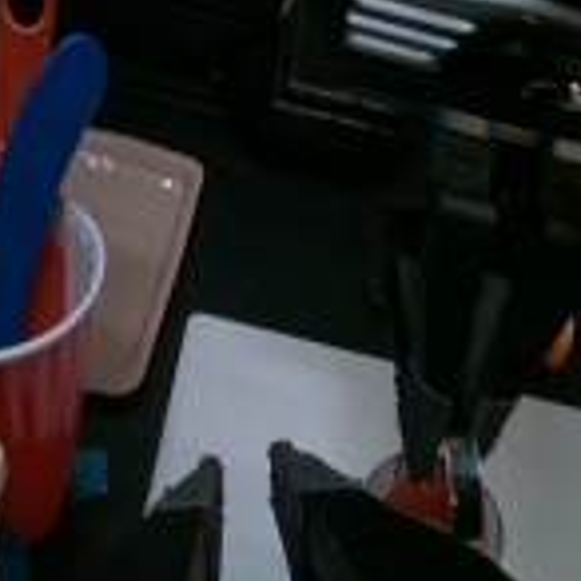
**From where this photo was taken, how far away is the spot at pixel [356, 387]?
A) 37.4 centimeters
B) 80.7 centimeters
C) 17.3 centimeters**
A)

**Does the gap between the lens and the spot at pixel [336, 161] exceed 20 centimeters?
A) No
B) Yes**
B)

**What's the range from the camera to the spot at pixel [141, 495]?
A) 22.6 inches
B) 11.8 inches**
B)

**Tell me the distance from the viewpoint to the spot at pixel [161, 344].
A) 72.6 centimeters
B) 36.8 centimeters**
B)

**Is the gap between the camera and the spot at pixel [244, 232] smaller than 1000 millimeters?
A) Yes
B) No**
A)

